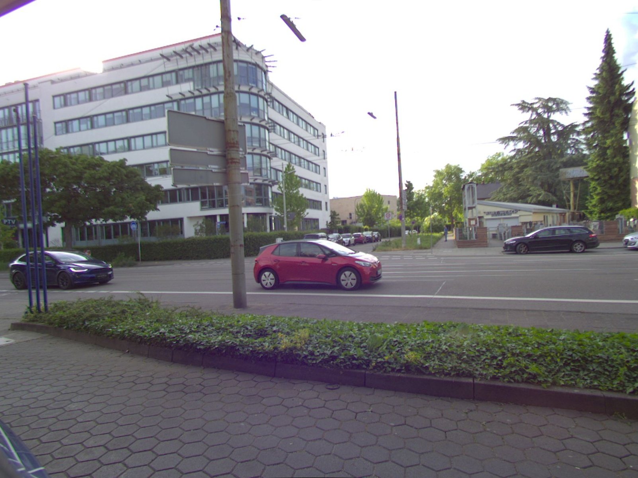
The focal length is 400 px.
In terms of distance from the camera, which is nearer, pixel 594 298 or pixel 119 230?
pixel 594 298

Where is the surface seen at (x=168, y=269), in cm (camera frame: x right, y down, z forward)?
(-962, 191, 2551)

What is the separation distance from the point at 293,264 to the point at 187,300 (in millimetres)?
3331

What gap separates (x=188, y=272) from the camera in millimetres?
22716

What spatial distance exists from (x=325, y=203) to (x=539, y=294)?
63.6 metres

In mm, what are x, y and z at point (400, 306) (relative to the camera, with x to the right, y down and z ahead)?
(1934, 1545, 9428)

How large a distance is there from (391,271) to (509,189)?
67052 millimetres

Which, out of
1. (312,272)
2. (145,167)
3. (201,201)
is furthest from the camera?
(145,167)

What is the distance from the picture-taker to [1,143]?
165ft

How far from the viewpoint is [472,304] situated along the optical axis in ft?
29.6

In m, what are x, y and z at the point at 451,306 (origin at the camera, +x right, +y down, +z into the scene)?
(3.03, 1.49, 9.05)

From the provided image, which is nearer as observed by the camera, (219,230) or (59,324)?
(59,324)

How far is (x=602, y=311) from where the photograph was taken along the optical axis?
7835mm

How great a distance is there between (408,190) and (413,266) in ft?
73.0

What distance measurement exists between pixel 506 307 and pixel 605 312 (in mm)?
1836

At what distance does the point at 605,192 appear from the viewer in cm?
3893

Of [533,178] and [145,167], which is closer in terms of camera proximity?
[145,167]

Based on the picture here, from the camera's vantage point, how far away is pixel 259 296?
11978mm

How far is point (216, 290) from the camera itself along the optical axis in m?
13.9

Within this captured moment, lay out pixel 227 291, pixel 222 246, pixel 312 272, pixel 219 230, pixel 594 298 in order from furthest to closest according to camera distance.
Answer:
pixel 219 230 → pixel 222 246 → pixel 227 291 → pixel 312 272 → pixel 594 298

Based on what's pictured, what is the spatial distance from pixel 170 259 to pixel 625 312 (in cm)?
3207

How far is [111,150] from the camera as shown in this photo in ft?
150

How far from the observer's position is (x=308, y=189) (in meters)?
64.2
